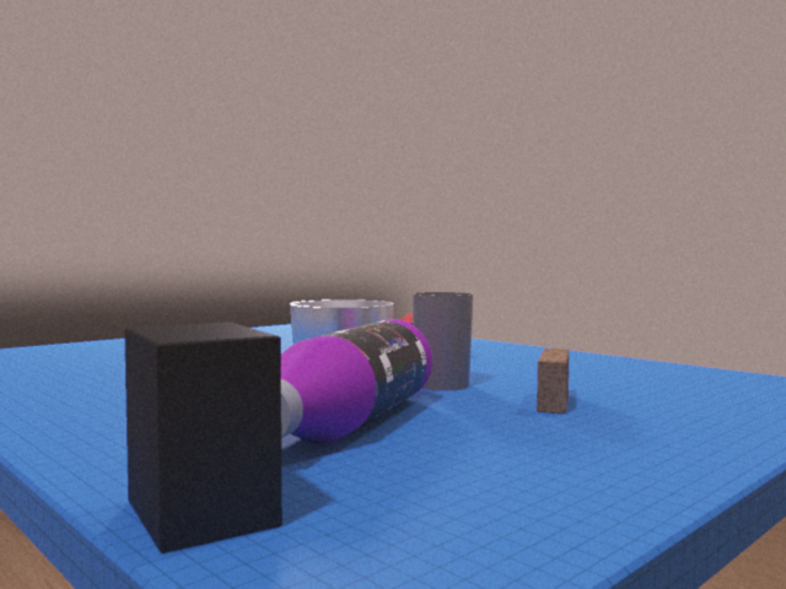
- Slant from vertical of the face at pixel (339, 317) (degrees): 1
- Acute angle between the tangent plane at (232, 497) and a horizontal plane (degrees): 90
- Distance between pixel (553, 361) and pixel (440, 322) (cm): 10
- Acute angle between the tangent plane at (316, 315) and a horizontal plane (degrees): 89
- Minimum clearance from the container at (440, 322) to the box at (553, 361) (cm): 6
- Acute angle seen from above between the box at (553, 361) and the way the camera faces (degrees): 16
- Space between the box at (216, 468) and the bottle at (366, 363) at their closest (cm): 2
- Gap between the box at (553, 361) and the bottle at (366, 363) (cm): 8
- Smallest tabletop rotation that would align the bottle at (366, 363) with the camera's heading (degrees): 21
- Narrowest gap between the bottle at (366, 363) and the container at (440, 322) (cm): 4
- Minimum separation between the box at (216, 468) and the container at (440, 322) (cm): 24
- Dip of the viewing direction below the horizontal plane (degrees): 4
